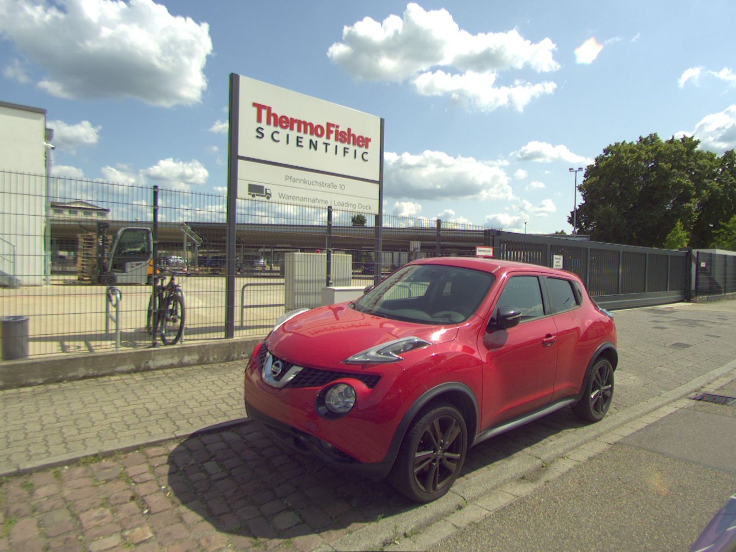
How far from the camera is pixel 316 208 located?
22.7 feet

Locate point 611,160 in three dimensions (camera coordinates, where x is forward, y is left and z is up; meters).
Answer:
(38.53, -20.83, 9.48)

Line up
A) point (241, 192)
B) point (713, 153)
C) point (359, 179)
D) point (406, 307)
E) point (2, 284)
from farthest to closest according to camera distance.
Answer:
point (713, 153) > point (2, 284) > point (359, 179) > point (241, 192) > point (406, 307)

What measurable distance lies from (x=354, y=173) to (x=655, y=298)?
1346cm

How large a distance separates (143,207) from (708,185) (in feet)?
154

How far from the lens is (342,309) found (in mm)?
3905

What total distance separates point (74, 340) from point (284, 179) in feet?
13.0

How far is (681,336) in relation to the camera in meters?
9.49

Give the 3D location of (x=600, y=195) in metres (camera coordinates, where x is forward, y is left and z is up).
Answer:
(40.48, -20.93, 6.97)

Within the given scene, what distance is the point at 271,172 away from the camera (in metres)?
7.79

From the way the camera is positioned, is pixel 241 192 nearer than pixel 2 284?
Yes

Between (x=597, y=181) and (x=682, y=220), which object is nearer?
(x=682, y=220)

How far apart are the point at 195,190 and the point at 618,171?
1627 inches

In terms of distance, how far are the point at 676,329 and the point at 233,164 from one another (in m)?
10.3

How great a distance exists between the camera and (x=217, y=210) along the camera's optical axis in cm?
598

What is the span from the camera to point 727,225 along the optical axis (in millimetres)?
39355

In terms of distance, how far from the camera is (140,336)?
736 cm

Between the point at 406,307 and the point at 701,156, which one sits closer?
the point at 406,307

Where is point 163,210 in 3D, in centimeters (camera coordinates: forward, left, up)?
(556, 247, 76)

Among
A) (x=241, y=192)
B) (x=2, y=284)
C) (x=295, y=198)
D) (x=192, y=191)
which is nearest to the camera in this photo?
(x=192, y=191)

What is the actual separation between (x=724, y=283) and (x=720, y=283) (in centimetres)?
63

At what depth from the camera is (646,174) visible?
40.8 m

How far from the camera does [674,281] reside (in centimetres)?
1814
